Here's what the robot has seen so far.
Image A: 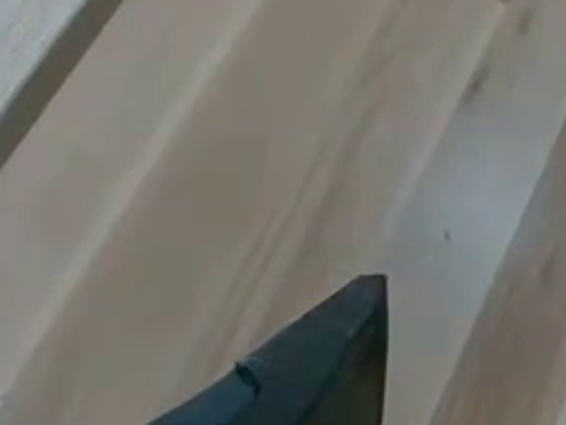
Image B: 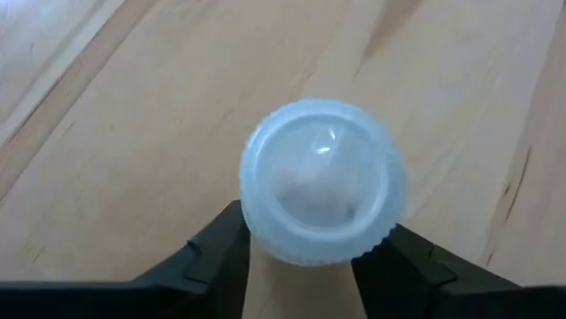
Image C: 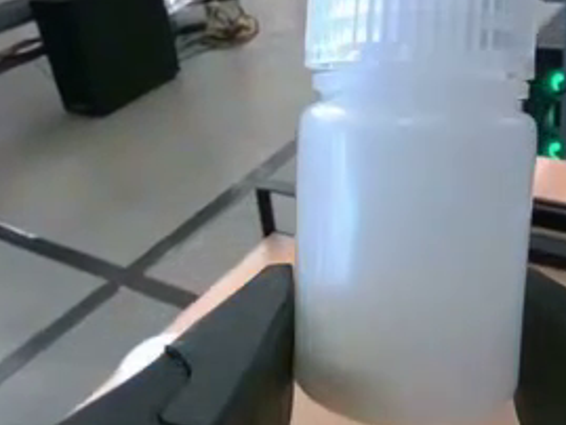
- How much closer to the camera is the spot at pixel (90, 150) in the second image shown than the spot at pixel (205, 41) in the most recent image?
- 154.8 inches
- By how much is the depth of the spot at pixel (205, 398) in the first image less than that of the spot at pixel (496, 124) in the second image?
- 3.2 inches
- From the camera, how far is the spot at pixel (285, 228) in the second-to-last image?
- 2.9 inches
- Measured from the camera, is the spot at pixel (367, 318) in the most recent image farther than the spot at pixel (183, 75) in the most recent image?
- No
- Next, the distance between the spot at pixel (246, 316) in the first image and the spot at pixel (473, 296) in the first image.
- 3.4 inches
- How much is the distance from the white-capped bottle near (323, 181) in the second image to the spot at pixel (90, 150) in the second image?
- 4.3 inches
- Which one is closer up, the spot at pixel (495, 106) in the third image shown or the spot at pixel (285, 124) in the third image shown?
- The spot at pixel (495, 106) in the third image shown
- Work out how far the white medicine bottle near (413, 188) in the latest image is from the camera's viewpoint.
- 3.4 inches
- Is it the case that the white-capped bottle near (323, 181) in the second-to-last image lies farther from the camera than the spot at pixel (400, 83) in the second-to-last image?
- No
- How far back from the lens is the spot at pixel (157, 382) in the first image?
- 11.0 inches
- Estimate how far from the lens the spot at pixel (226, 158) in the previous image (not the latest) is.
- 5.5 inches
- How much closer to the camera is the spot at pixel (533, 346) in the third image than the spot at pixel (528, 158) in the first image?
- 7.9 inches
